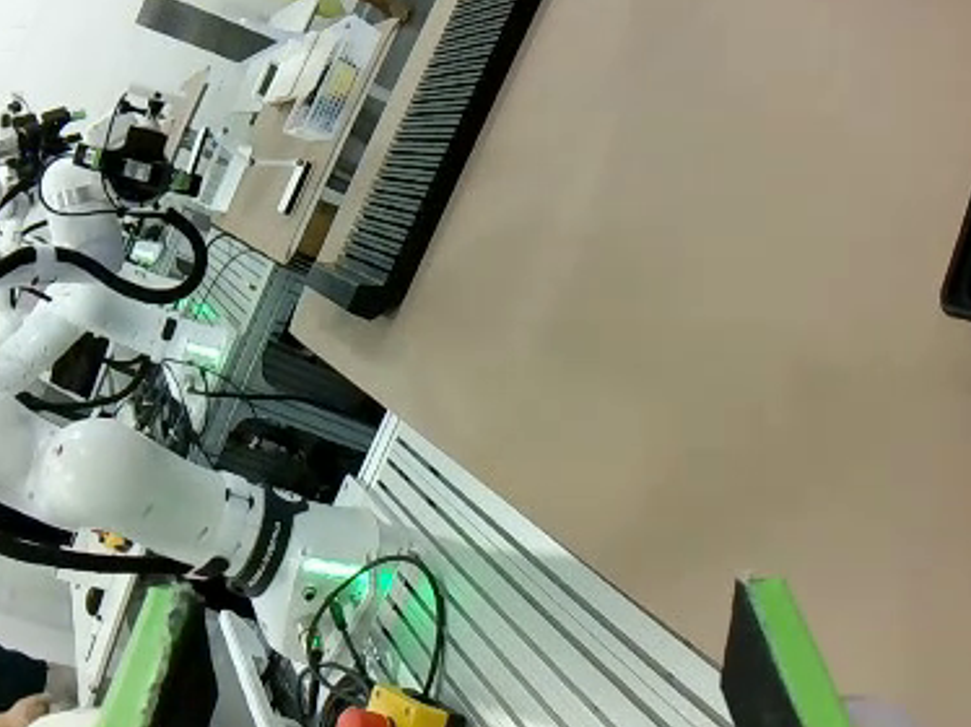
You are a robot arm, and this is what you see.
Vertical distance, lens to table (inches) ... 13.2
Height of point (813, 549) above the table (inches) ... 0.0
